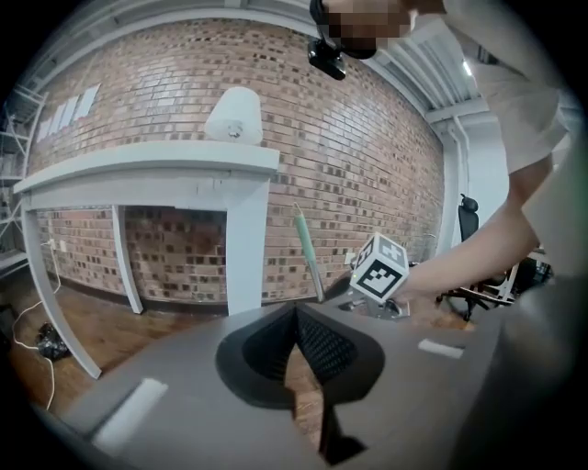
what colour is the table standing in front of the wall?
white or light grey
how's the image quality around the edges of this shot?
it's a fisheye view with dark, blurry edges and corners.
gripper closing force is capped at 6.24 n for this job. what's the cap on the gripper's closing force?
the closing force is capped at 6.24 n.
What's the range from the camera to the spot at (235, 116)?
~335 mm
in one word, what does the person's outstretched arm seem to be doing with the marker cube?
holding
